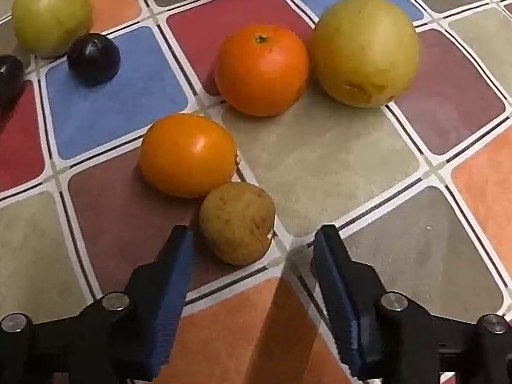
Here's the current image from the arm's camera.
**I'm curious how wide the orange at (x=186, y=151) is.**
3.5 cm, roughly.

